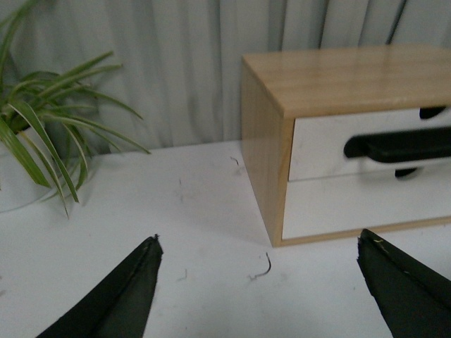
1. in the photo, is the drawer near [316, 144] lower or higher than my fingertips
Higher
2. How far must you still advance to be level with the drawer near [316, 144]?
20.1 centimetres
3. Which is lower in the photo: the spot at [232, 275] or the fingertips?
The spot at [232, 275]
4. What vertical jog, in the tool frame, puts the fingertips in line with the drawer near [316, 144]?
Down by 5.5 centimetres
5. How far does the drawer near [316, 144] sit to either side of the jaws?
Right by 9.0 centimetres
